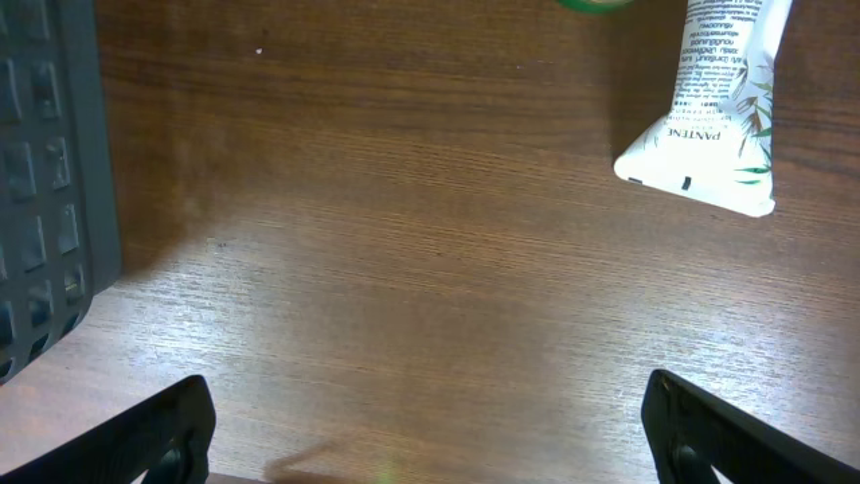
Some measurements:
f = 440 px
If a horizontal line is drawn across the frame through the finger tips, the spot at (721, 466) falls below it.
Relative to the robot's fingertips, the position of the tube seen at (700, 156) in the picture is higher.
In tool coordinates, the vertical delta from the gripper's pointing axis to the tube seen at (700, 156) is 0.019 meters up.
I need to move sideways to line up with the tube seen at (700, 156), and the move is 0.128 meters to the right.
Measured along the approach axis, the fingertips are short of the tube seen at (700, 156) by 0.131 meters.
